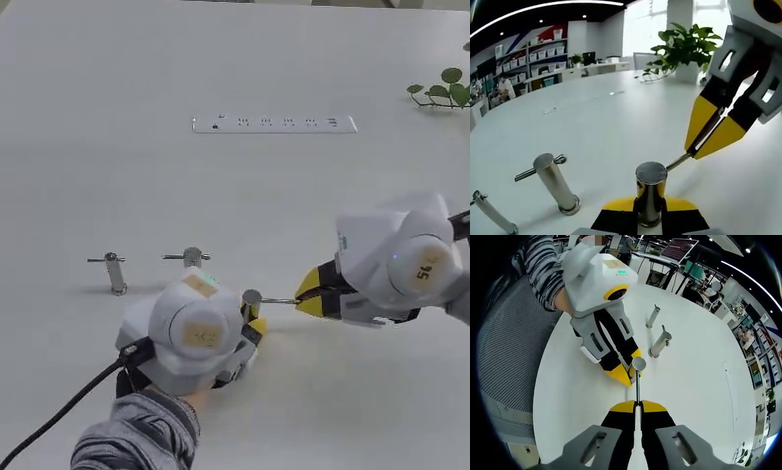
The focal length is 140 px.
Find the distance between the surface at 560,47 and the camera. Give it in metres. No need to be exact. 4.06
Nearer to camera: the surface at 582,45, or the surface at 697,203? surface at 697,203
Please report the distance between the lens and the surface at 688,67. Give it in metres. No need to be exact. 0.69
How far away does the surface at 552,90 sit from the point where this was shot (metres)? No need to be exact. 0.70
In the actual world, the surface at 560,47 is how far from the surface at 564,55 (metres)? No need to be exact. 0.32
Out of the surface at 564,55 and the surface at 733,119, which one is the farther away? surface at 564,55
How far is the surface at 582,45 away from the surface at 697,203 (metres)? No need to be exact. 5.56
